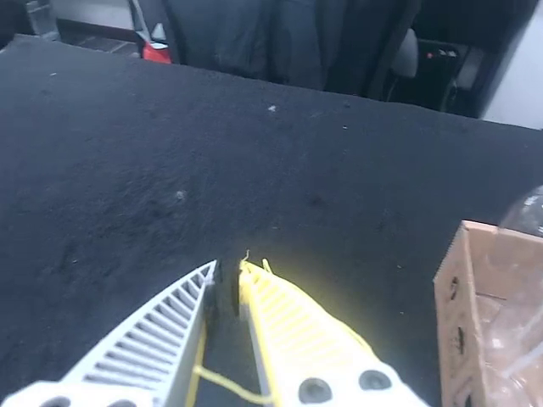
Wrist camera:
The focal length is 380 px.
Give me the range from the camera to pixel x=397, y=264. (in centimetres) 24.3 cm
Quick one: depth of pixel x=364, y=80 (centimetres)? 60.7 cm
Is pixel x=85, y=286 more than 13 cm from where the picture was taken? Yes
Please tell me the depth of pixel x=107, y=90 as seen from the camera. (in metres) 0.369 m
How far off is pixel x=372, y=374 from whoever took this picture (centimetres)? 7.8 cm
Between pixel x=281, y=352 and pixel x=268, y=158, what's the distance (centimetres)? 22.8 cm
